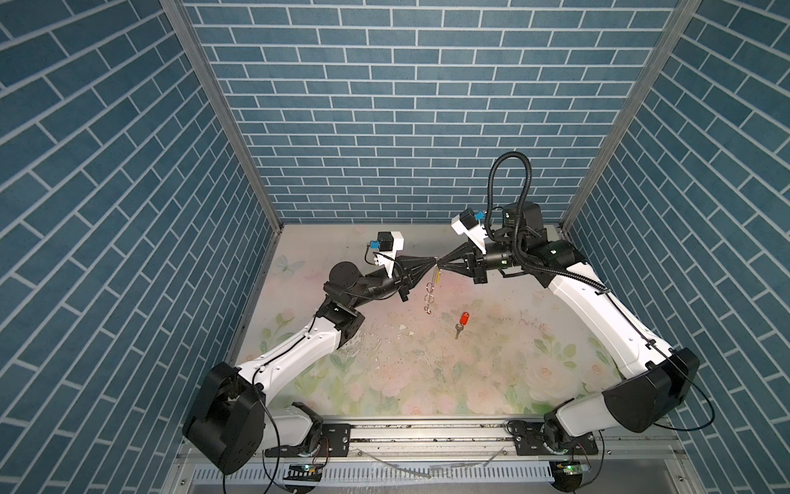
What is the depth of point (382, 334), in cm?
93.8
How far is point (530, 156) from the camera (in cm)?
102.7
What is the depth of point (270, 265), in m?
1.111
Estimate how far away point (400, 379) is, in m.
0.851
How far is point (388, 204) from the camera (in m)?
1.192
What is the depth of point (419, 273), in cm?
66.6
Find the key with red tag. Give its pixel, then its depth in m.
(463, 320), 0.969 m
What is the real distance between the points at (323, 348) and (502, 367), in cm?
55.8
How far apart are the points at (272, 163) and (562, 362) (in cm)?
113.0
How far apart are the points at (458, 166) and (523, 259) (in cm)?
59.5
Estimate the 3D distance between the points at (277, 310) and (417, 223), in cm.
62.3
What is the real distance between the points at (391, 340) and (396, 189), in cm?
55.0
